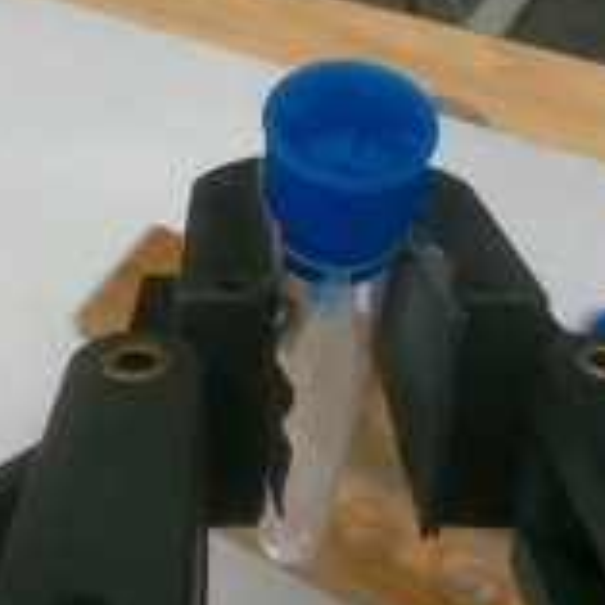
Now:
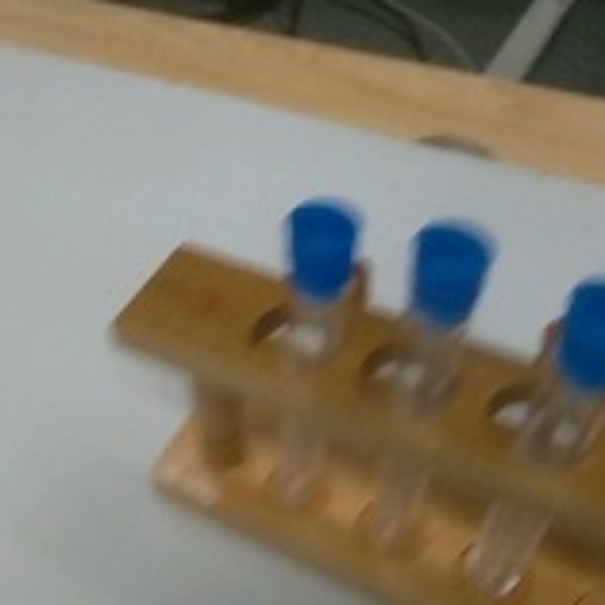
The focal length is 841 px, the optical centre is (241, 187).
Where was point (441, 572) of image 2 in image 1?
[411, 577]
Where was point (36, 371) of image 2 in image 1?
[0, 339]
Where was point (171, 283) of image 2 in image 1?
[137, 269]
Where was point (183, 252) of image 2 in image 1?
[152, 237]
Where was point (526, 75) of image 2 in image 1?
[514, 20]
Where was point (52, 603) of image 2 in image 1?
hidden
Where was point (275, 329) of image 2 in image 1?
hidden
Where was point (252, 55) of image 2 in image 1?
out of view
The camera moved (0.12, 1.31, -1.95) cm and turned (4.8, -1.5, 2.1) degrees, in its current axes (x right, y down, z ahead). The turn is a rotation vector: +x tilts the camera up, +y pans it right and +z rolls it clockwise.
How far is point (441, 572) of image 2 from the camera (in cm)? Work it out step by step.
In image 1: (411, 577)
Lens distortion: small
Without the rotation = (411, 577) rotated by (-4.8, 1.5, -2.1) degrees = (458, 662)
Parallax in y = 662 − 572 = 90 px
Pixels from centre = 662 − 187 = 475 px
Depth = (focal length × move down − pixels from centre × move ahead) ÷ parallax = (841 × 1.31 − 475 × (-1.95)) ÷ 90 = (1101.71 − (-926.25)) ÷ 90 = 2027.96 ÷ 90 = 22.5 cm
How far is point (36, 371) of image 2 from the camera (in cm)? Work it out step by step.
In image 1: (0, 339)
Lens distortion: small
Without the rotation = (0, 339) rotated by (-4.8, 1.5, -2.1) degrees = (26, 420)
Parallax in y = 420 − 371 = 49 px
Pixels from centre = 420 − 187 = 233 px
Depth = (focal length × move down − pixels from centre × move ahead) ÷ parallax = (841 × 1.31 − 233 × (-1.95)) ÷ 49 = (1101.71 − (-454.35)) ÷ 49 = 1556.06 ÷ 49 = 31.8 cm
